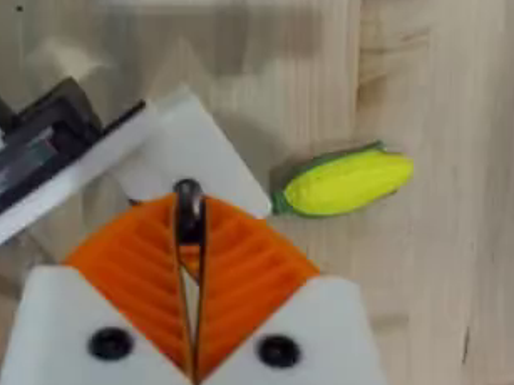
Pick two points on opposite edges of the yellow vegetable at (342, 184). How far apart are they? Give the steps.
Physical size ≈ 3.8 cm
Edge pixels: (335, 152), (349, 211)
Apparent size = √((349 − 335)² + (211 − 152)²) = 61 px
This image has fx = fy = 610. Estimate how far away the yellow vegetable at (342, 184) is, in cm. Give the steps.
Depth = focal length × physical size / apparent size = 610 × 3.8 / 61 = 38.0 cm
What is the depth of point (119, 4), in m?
0.373
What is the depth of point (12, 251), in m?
0.408
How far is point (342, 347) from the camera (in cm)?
12.7
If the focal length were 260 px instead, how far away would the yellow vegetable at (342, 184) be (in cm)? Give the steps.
Depth = focal length × physical size / apparent size = 260 × 3.8 / 61 = 16.2 cm
